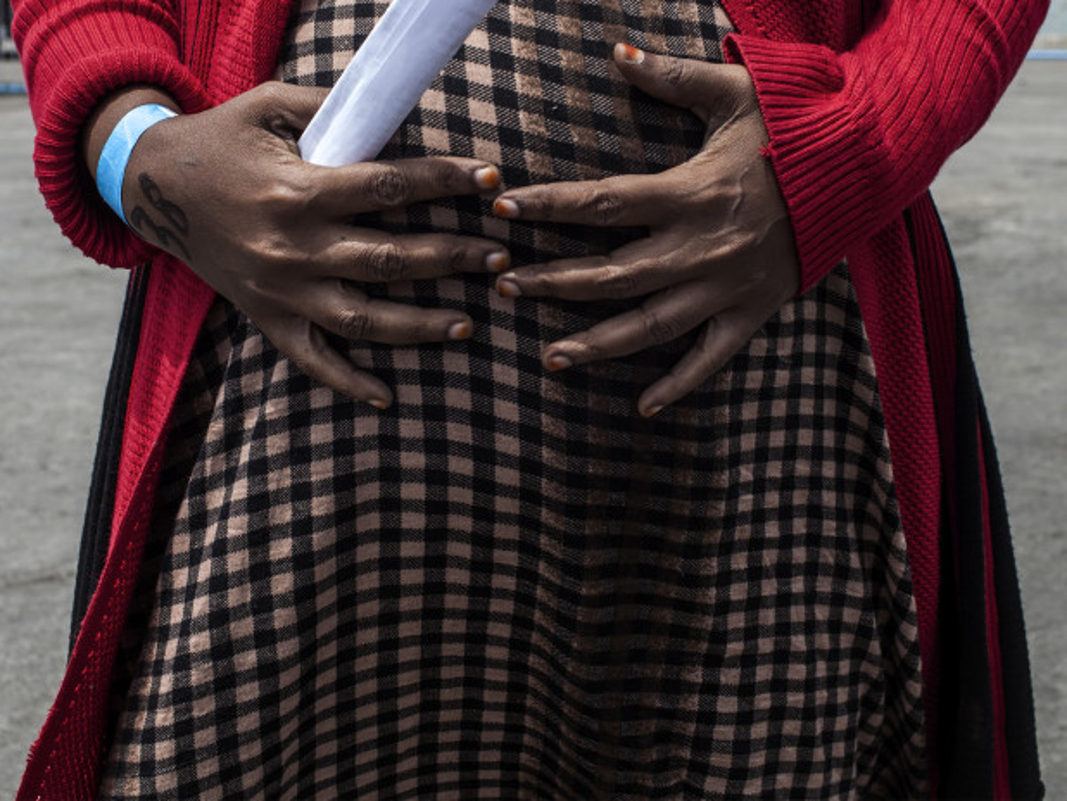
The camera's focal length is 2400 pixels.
- camera-to-blue paper wristband distance (inches): 44.3
- point-to-point distance the spot at x=618, y=489–the blue paper wristband at x=125, y=149 (inches): 11.1
- sensor-to-spot at x=539, y=270 distance (inches): 42.5
- depth at the spot at x=479, y=252 (inches): 42.3
- the spot at x=902, y=135 z distance from camera (inches): 43.8
